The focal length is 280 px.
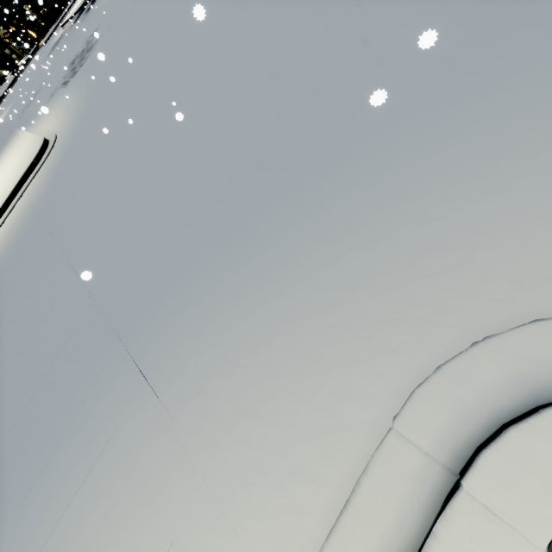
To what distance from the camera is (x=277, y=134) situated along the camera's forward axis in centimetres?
366

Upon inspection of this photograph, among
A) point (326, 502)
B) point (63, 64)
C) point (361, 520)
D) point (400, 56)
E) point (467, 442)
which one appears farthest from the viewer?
point (63, 64)

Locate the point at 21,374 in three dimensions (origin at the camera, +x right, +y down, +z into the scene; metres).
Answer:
(-4.61, 1.79, 5.00)

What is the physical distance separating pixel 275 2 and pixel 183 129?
2972 millimetres

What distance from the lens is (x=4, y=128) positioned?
23250 millimetres

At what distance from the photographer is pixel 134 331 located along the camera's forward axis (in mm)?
3705

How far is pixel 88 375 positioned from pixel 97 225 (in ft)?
10.7

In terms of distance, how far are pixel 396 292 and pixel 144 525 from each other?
10.0 ft

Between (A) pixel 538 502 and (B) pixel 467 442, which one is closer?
(A) pixel 538 502

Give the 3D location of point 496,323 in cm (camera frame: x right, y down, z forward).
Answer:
(139, 30, 175)

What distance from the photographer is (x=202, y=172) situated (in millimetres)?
4309

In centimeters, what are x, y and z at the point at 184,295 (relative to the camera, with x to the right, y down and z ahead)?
(-114, 24, 343)

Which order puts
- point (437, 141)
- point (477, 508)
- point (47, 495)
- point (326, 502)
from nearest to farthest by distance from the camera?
point (477, 508)
point (326, 502)
point (437, 141)
point (47, 495)

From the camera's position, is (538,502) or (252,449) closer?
(538,502)

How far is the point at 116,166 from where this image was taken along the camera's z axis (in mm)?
6461

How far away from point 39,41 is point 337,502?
78601mm

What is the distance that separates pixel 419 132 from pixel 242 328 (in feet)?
8.16

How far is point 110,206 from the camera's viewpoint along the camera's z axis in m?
5.74

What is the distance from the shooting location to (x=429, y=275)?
2.05 metres

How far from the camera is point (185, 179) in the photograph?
4.51 m

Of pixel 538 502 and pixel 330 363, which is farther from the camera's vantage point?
pixel 330 363

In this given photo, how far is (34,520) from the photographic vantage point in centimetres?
335

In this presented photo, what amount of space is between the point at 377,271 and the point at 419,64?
2.30 meters
